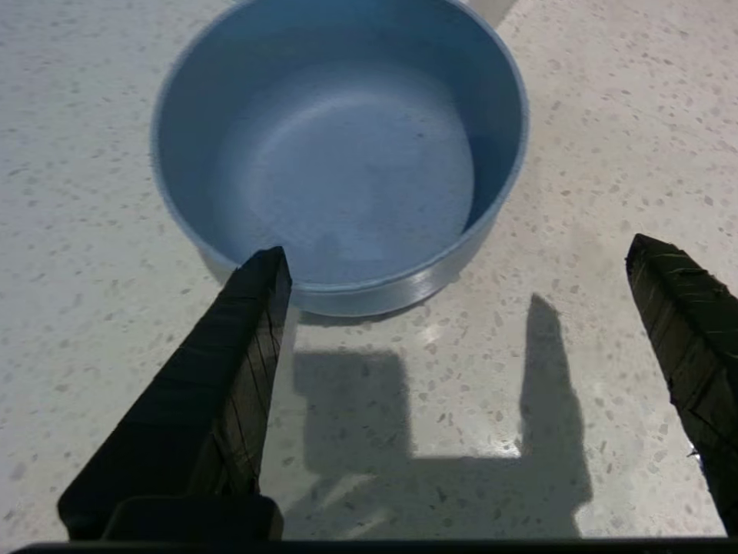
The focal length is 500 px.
The spot at (64,373) is at a depth of 7.7 inches.
The spot at (360,170) is at a depth of 8.2 inches.
The distance from the camera to the spot at (96,158) is 9.3 inches.
The 3D distance between the spot at (716,160) and the spot at (389,215) comes to 5.6 inches.
The image puts the spot at (65,312) at a depth of 8.2 inches.
The z-distance from the camera to the spot at (21,465) is 7.3 inches.
